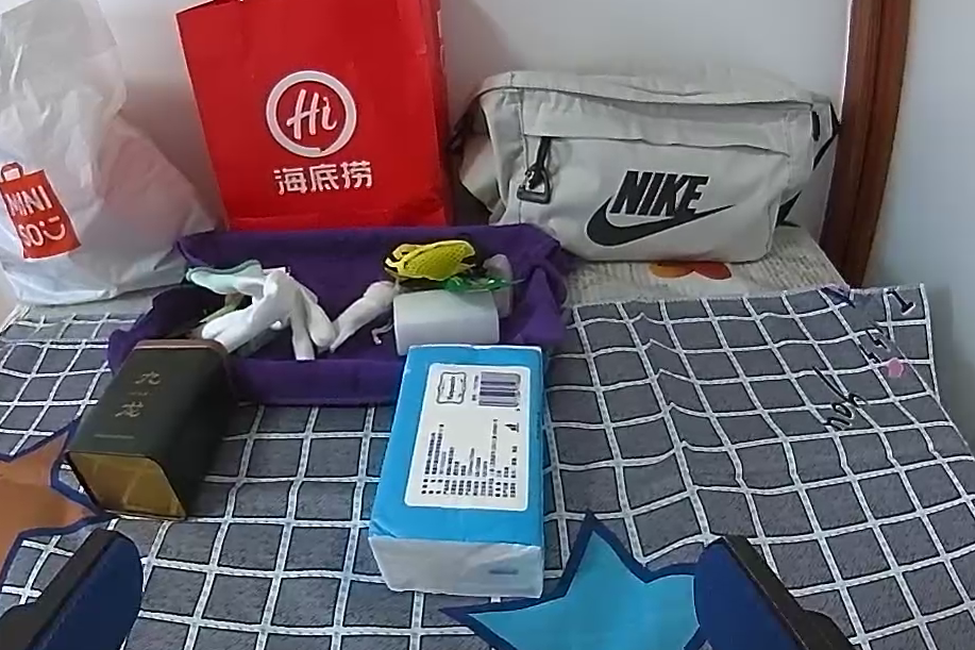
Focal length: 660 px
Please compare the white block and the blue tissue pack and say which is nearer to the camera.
the blue tissue pack
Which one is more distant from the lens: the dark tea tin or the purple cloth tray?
the purple cloth tray
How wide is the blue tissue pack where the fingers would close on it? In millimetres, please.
91 mm
